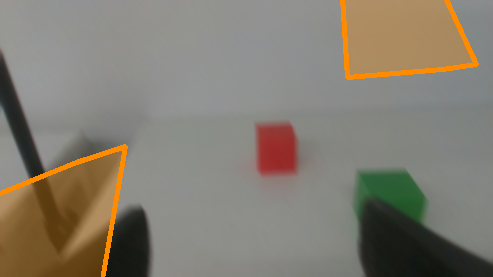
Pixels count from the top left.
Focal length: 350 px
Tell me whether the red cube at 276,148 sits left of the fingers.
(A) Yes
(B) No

(B)

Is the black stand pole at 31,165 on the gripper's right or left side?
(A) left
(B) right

(A)

